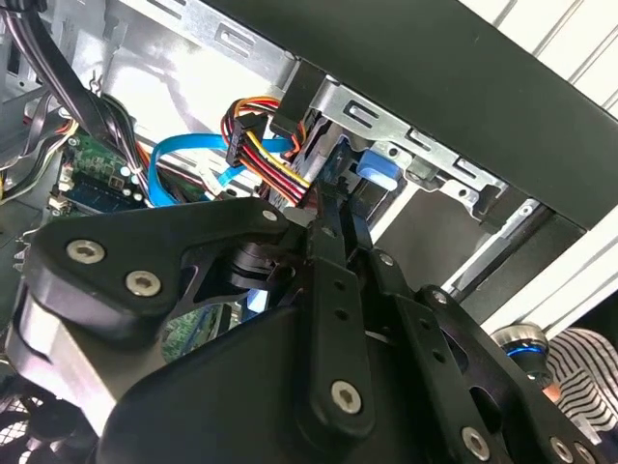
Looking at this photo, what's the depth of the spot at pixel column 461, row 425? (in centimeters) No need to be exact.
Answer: 7 centimeters
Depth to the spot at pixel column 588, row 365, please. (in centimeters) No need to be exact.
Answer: 58 centimeters
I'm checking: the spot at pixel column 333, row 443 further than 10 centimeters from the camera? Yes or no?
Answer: No
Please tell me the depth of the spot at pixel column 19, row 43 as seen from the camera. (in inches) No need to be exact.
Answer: 6 inches
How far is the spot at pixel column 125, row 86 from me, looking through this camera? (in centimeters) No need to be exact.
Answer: 29 centimeters
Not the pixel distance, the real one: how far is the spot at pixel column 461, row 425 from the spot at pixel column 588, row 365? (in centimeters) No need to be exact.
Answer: 68 centimeters
